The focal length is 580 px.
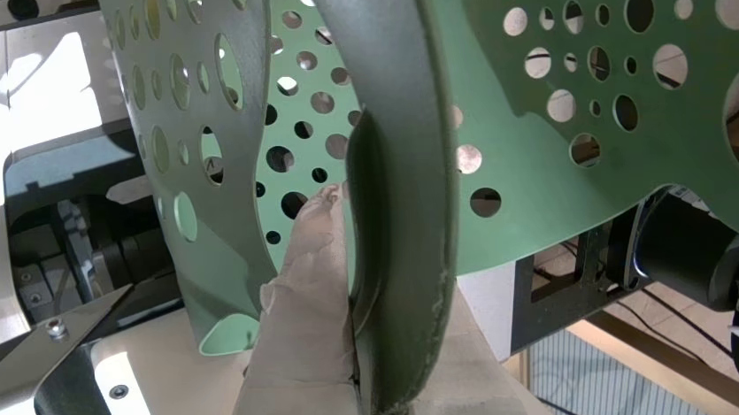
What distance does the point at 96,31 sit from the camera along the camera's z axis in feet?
1.556

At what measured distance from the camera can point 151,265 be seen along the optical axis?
0.441 m

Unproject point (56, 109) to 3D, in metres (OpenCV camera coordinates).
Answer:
(-0.266, -0.084, 0.470)

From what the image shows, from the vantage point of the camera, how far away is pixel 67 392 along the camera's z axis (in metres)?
0.377

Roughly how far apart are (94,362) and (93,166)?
189 mm

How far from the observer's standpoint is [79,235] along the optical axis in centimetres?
52.2

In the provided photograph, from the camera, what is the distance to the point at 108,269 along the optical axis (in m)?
0.434

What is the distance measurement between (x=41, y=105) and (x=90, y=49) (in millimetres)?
64

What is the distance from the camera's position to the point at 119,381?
1.264 ft

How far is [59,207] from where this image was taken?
50.1 cm

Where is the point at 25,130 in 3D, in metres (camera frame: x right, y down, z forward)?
(-0.289, -0.066, 0.461)

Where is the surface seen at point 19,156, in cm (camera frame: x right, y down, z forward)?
(-29.7, -4.5, 46.4)

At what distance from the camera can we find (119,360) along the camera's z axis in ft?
1.283

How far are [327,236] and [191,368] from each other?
301 mm

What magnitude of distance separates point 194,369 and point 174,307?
0.177 ft

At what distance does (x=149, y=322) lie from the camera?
413mm
